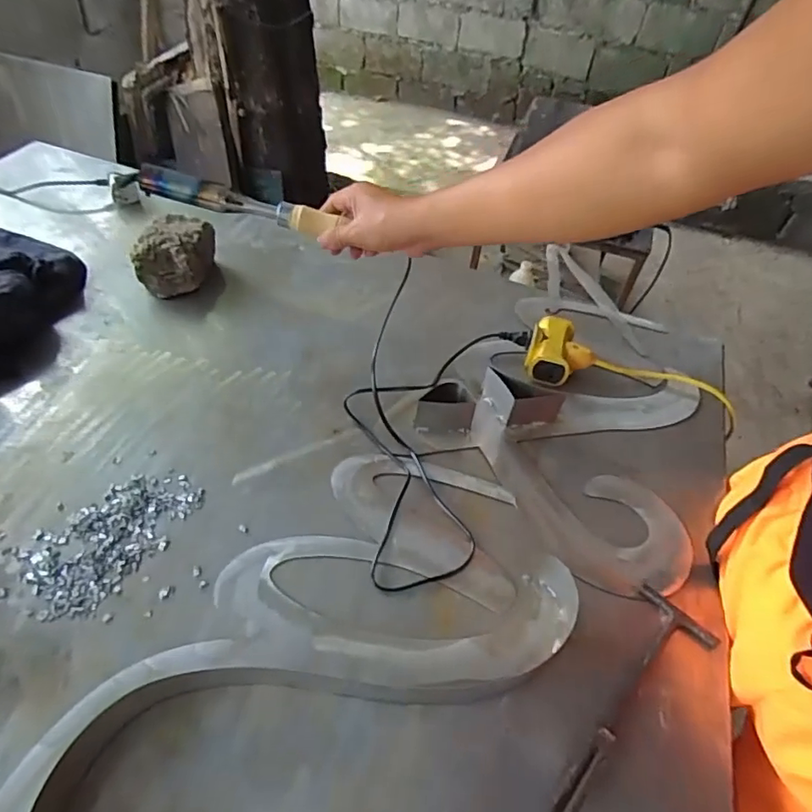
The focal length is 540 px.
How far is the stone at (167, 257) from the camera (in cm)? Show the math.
Edges: (129, 257), (215, 257)
True size ≈ 11.9 cm
Apparent size = 215 - 129 = 86 px
Depth = focal length · true size / apparent size = 540 · 11.9 / 86 = 74.7 cm
